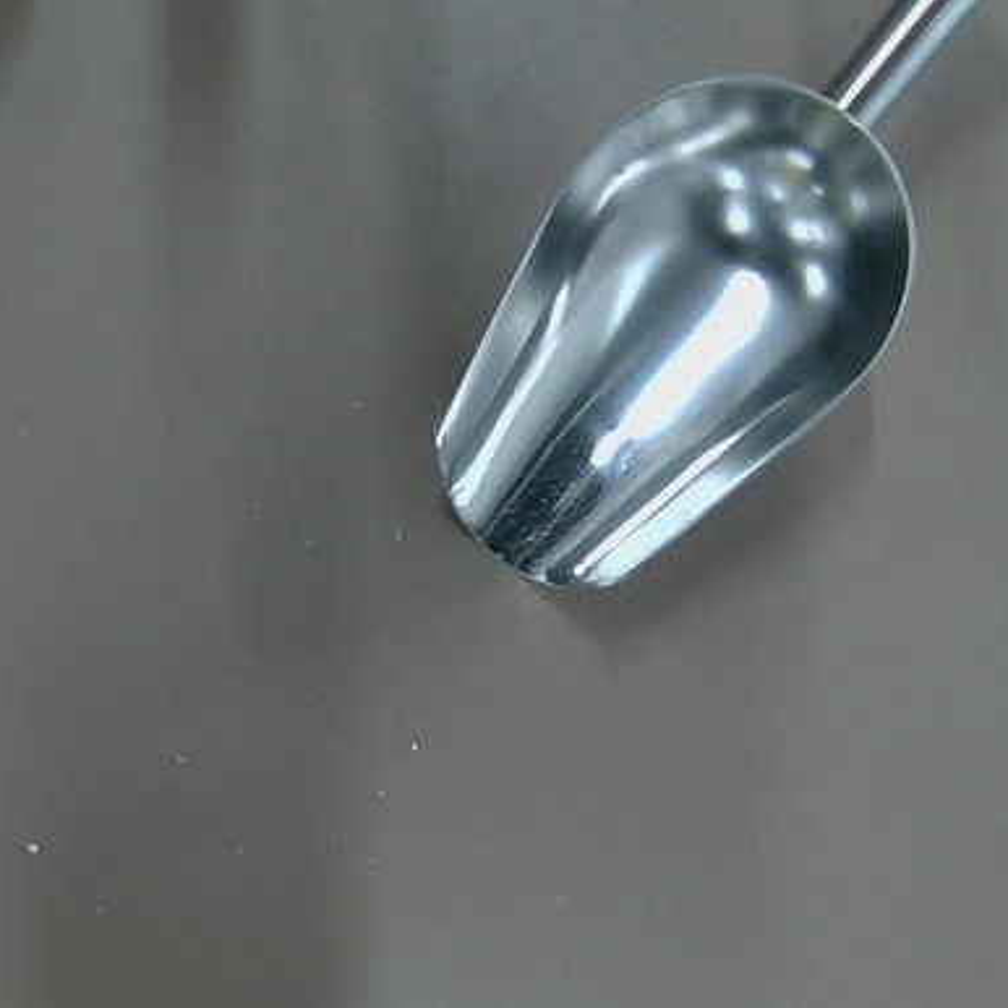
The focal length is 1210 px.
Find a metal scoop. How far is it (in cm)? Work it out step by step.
Pixel: (685, 325)
Edges: (600, 143), (848, 391)
Span in pixels = sqrt((848 - 600)^2 + (391 - 143)^2) = 351 px
Real span ≈ 9.5 cm
Depth = focal length * real span / span in pixels = 1210 * 9.5 / 351 = 32.7 cm
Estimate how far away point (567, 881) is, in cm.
35.2
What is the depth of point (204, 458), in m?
0.370
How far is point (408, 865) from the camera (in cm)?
35.5
